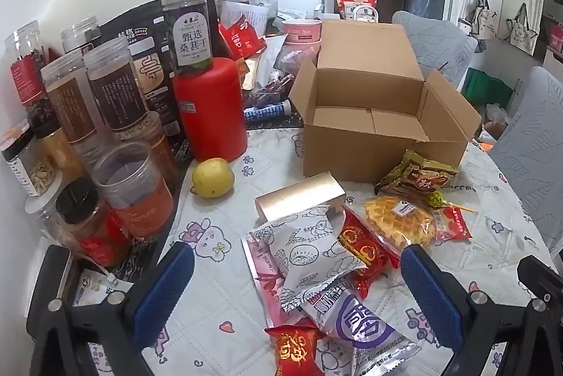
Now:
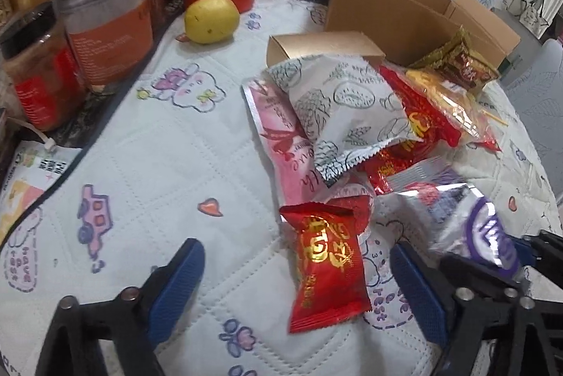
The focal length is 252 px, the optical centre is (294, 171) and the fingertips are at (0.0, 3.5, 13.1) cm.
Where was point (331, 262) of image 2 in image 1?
[292, 359]
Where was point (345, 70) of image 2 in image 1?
[297, 235]
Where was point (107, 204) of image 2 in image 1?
[164, 327]
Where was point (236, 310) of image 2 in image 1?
out of view
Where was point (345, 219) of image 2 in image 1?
[306, 332]
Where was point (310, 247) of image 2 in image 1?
[280, 351]
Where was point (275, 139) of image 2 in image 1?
[264, 280]
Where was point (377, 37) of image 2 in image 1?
[346, 166]
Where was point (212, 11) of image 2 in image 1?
[211, 176]
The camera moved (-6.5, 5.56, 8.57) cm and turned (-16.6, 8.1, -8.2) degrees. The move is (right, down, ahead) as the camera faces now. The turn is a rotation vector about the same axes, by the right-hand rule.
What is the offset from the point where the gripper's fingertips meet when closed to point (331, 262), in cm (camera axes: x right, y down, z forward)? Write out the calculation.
Match in image 1: (292, 359)
Lens distortion: too large to triangulate
Depth ≈ 11.5 cm
Right of the camera ≈ 1.8 cm
Down from the camera ≈ 4.4 cm
Offset = (right, down, depth) − fingertips = (1.8, 4.4, 11.5) − (0.0, 3.5, 13.1) = (1.8, 0.9, -1.6) cm
Would the fingertips close on that exact spot? yes
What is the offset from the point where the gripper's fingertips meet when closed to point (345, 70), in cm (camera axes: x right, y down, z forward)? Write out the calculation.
Match in image 1: (297, 235)
Lens distortion: too large to triangulate
Depth ≈ 15.1 cm
Right of the camera ≈ 3.3 cm
Down from the camera ≈ -6.5 cm
Offset = (right, down, depth) − fingertips = (3.3, -6.5, 15.1) − (0.0, 3.5, 13.1) = (3.3, -10.0, 2.0) cm
Would the fingertips close on that exact spot? no
